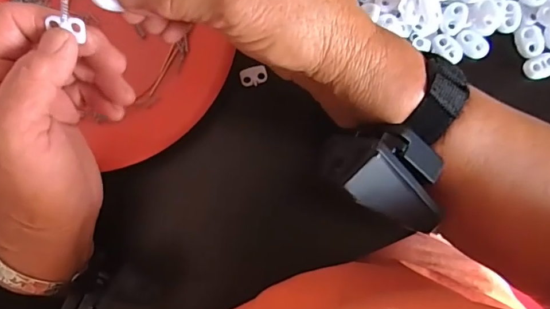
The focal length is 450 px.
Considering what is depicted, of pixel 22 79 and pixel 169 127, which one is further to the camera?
pixel 169 127

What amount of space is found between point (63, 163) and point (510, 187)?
0.718ft

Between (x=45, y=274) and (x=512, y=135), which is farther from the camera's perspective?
(x=512, y=135)

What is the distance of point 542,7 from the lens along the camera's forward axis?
326 mm

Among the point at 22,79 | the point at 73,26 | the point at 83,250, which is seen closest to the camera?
the point at 22,79

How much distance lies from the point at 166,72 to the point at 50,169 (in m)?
0.138

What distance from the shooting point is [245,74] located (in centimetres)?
31.6

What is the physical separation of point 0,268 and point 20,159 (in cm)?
6.3

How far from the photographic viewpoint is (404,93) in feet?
0.745

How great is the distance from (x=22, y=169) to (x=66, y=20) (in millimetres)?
72

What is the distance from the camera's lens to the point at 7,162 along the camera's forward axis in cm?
17.8

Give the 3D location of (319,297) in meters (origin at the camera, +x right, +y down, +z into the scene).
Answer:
(0.022, 0.076, 0.244)

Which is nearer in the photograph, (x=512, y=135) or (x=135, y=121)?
(x=512, y=135)

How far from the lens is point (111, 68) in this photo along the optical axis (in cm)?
22.9

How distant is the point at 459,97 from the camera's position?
235 millimetres

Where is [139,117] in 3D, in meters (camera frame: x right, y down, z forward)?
(-0.094, -0.026, 0.305)

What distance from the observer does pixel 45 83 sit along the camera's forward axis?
0.613 ft

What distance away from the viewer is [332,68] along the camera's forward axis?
0.221m

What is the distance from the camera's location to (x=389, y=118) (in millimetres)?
231

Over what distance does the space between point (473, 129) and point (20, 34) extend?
0.223 metres

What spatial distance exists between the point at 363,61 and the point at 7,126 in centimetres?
16.0

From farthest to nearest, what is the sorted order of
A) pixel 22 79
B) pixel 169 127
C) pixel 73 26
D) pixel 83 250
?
pixel 169 127, pixel 83 250, pixel 73 26, pixel 22 79

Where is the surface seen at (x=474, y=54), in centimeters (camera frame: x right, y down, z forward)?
(13.3, -6.8, 32.5)
